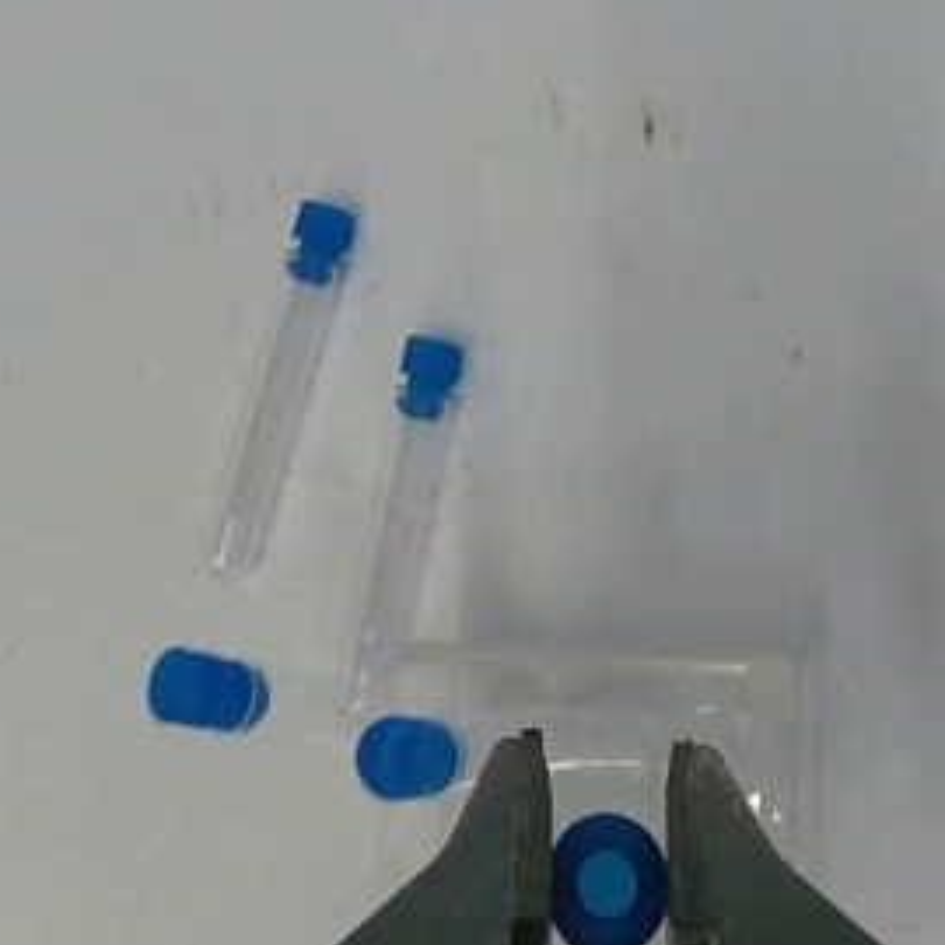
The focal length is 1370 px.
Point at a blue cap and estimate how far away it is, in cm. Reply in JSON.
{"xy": [197, 687], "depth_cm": 21.5}
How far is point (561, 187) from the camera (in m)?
0.30
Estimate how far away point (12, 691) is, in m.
0.33
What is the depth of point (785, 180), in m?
0.28
